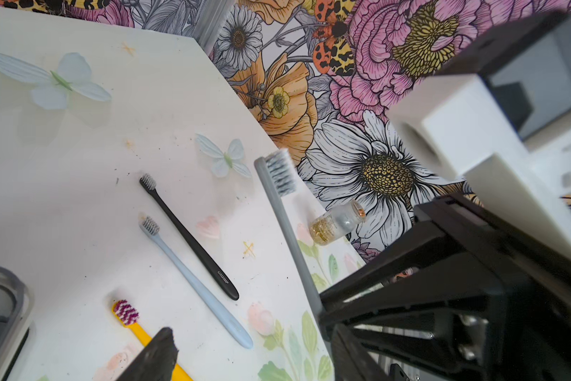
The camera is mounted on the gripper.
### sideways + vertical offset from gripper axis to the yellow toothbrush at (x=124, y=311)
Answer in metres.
left 0.116m / down 0.086m

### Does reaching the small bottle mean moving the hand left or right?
right

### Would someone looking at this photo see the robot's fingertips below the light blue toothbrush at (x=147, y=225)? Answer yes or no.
yes

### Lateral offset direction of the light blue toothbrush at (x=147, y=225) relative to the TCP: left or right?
left

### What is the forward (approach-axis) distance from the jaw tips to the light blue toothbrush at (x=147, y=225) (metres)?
0.170m

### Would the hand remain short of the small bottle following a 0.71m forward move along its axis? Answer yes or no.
no

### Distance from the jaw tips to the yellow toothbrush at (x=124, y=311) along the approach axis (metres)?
0.088m

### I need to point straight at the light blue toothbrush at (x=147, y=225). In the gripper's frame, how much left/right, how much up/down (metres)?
left 0.122m / down 0.053m

